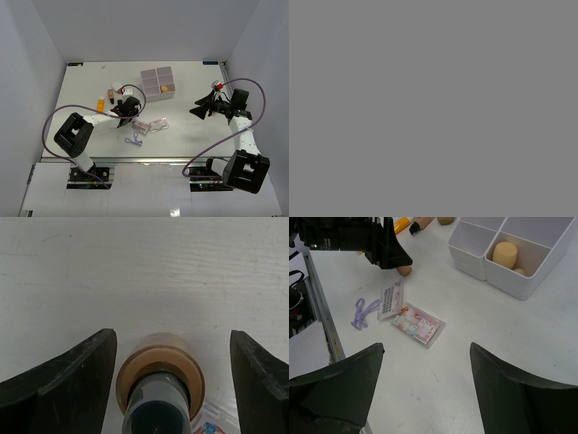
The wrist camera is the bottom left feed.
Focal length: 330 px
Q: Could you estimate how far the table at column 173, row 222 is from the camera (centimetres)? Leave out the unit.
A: 18.0
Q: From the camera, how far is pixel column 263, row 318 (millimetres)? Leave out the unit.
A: 180
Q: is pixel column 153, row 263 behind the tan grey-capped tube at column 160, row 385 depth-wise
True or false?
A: True
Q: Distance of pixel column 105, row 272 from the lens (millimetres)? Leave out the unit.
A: 185
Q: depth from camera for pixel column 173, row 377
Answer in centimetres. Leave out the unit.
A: 11.7
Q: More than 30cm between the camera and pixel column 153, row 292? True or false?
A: False
